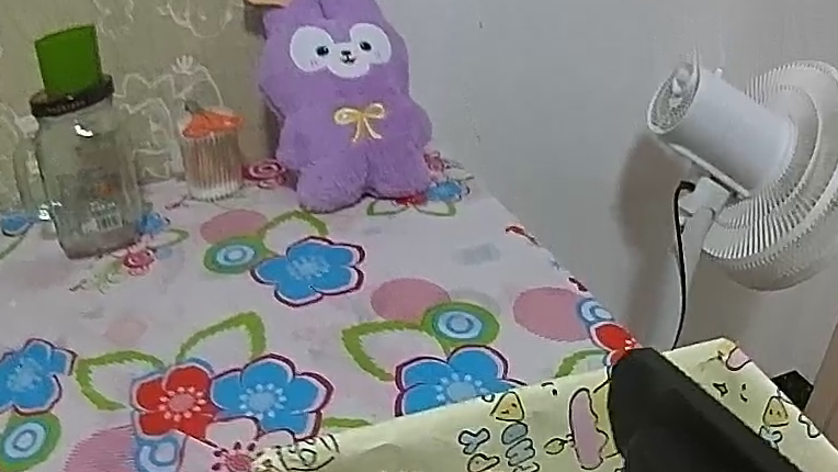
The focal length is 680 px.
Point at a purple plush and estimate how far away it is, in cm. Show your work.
Location: (333, 68)
Endpoints: (277, 113), (408, 81)
Apparent size = √((408 - 277)² + (113 - 81)²) = 135 px
Actual size ≈ 12.0 cm
Distance from the camera = focal length × actual size / apparent size = 680 × 12.0 / 135 = 60.4 cm
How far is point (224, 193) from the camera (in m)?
0.611
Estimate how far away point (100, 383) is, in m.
0.397
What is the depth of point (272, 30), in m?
0.572
